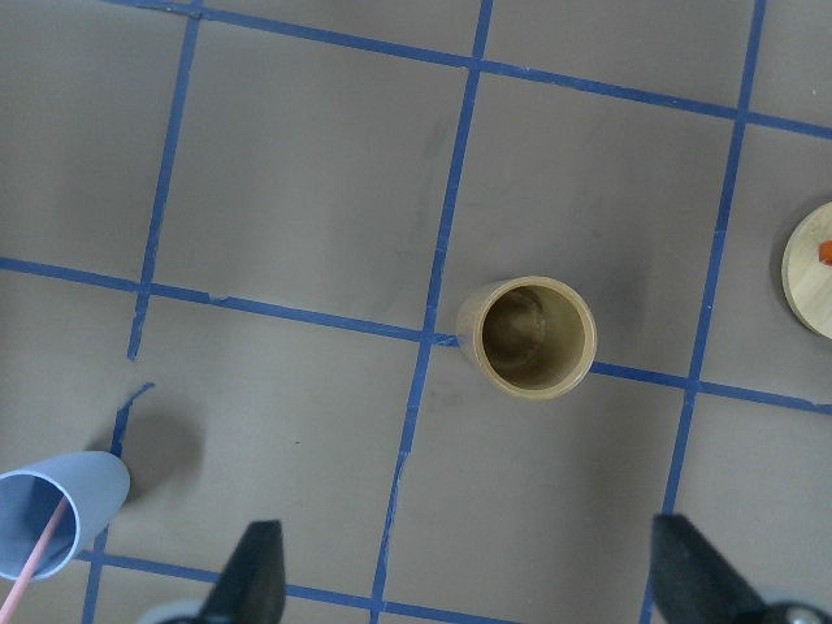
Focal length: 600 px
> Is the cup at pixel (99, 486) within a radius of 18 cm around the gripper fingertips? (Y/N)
N
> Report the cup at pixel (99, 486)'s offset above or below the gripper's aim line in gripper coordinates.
10.3 cm down
